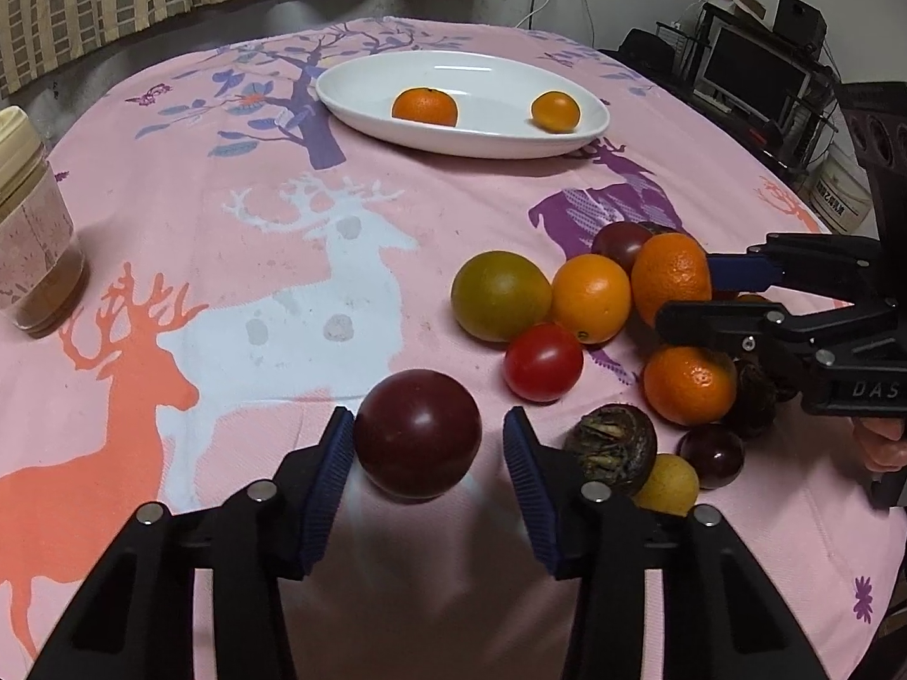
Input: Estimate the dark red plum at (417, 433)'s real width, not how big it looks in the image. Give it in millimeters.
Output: Roughly 40 mm.
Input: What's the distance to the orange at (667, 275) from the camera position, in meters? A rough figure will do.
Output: Roughly 0.13 m.
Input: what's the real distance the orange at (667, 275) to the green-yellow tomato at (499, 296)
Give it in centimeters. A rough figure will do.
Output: Roughly 7 cm.
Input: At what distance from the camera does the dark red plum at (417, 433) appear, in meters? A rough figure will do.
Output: Roughly 0.10 m.
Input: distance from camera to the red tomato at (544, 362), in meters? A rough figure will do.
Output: Roughly 0.13 m.
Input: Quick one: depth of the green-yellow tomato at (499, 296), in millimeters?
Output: Roughly 145 mm.
